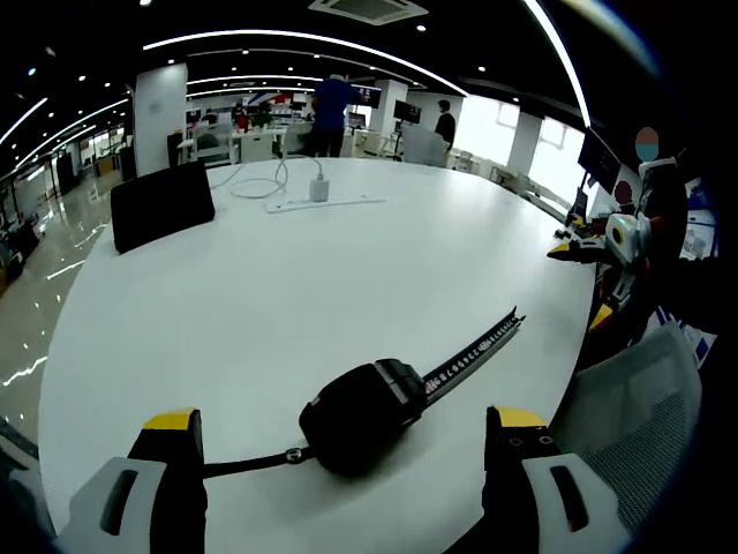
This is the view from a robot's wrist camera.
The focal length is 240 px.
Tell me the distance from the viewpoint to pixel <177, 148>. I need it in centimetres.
284.2
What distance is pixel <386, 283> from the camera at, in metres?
0.337
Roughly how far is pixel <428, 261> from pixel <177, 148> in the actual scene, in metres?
4.768
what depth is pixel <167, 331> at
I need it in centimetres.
22.1
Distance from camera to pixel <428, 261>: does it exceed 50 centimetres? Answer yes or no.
No.
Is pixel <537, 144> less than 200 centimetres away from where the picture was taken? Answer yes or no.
No.
